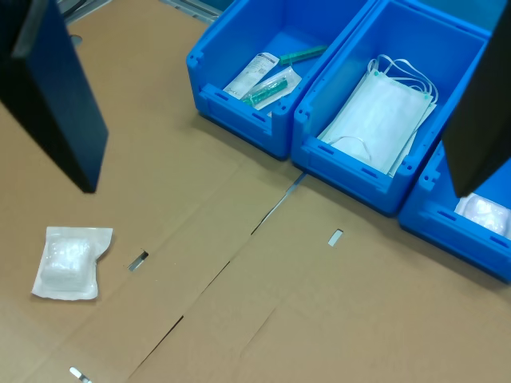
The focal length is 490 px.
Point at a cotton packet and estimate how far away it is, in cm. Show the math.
Position in the image: (73, 249)
Edges: (63, 299), (80, 227)
Apparent size = √((80 − 63)² + (299 − 227)²) = 74 px
Real size ≈ 8.0 cm
Depth = focal length × real size ÷ apparent size = 490 × 8.0 ÷ 74 = 53.0 cm
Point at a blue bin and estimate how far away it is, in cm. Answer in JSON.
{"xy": [275, 27], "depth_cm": 75.7}
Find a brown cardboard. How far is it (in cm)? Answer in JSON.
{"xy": [378, 306], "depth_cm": 54.1}
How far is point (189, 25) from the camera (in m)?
0.834
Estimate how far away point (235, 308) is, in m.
0.525
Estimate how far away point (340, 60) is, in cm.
59.7
